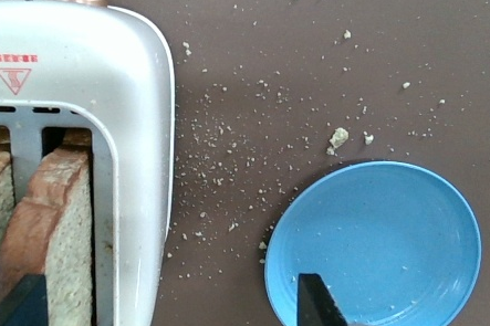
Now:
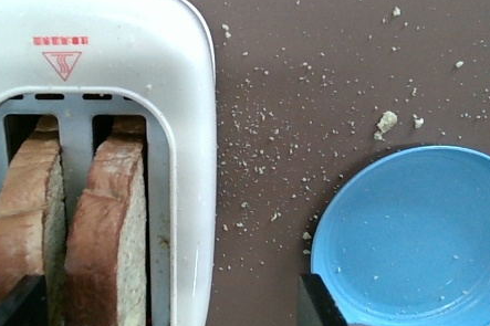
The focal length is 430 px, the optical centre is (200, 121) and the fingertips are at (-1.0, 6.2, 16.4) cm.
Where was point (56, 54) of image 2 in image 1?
[8, 70]
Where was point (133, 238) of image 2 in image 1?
[70, 243]
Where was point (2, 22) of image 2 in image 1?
out of view
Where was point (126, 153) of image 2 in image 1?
[68, 164]
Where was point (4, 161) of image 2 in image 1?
out of view
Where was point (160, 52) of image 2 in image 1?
[104, 71]
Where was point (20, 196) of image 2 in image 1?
out of view
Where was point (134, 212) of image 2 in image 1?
[72, 219]
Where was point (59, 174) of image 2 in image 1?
[6, 184]
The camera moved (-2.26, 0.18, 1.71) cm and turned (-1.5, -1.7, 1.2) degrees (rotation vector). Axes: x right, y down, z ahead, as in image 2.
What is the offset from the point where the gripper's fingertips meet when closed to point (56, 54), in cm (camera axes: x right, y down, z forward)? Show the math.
Same point in image 1: (8, 70)
Lens distortion: small
With the camera's turn undone = (8, 70) rotated by (1.5, 1.7, -1.2) degrees = (21, 63)
Shift in x = 21 - 56 = -35 px
Pixels from centre = 21 - 200 = -179 px
Depth = (focal length * move right - pixels from centre * move ahead) / shift = (430 * (-2.26) - (-179) * 1.71) / (-35) = (-971.8 - (-306.09)) / (-35) = -665.71 / (-35) = 19.0 cm
Right of the camera = (x - centre x) * depth / focal length = (56 - 200) * 19.0 / 430 = -6.4 cm
Down from the camera = (y - centre y) * depth / focal length = (54 - 121) * 19.0 / 430 = -3.0 cm
From the fingertips = (right, down, depth) - fingertips = (-6.4, -3.0, 19.0) - (-1.0, 6.2, 16.4) = (-5.4, -9.2, 2.6) cm
Between the fingers? no
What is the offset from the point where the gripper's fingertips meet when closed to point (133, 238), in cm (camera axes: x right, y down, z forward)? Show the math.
Same point in image 1: (70, 243)
Lens distortion: small
With the camera's turn undone = (70, 243) rotated by (1.5, 1.7, -1.2) degrees = (87, 232)
Shift in x = 87 - 133 = -46 px
Pixels from centre = 87 - 200 = -113 px
Depth = (focal length * move right - pixels from centre * move ahead) / shift = (430 * (-2.26) - (-113) * 1.71) / (-46) = (-971.8 - (-193.23)) / (-46) = -778.57 / (-46) = 16.9 cm
Right of the camera = (x - centre x) * depth / focal length = (133 - 200) * 16.9 / 430 = -2.6 cm
Down from the camera = (y - centre y) * depth / focal length = (238 - 121) * 16.9 / 430 = 4.6 cm
From the fingertips = (right, down, depth) - fingertips = (-2.6, 4.6, 16.9) - (-1.0, 6.2, 16.4) = (-1.6, -1.6, 0.5) cm
Between the fingers? maybe
